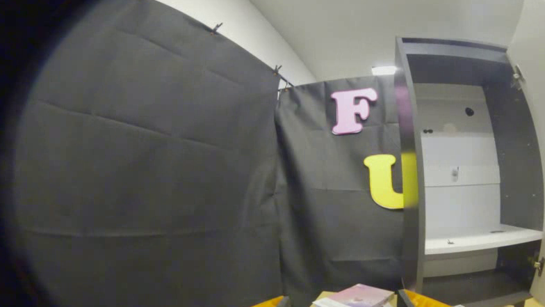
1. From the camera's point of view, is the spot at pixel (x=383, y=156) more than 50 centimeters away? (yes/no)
Yes.
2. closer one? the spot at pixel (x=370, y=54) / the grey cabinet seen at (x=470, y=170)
grey cabinet seen at (x=470, y=170)
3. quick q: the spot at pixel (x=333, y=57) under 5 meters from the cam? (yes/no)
Yes.
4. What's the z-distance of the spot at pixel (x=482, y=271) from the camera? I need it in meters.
0.396
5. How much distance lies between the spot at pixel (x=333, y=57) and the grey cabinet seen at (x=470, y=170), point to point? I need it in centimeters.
299.2
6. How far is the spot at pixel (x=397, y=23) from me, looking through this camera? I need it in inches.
76.6
